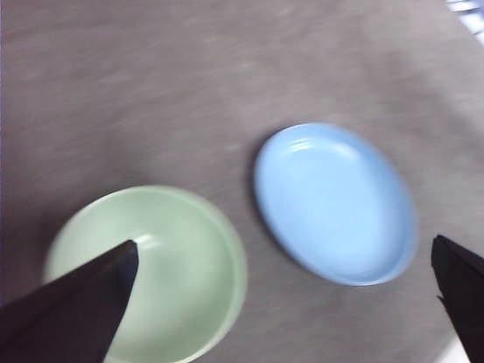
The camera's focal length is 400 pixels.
Operator: Not the length, the width: how wide is the blue plate at (x=335, y=205)?
Robot: around 20.7 cm
Operator: In three-dimensional space, how far apart are the green bowl at (x=187, y=296) and the blue plate at (x=335, y=205)?
Robot: around 20.2 cm
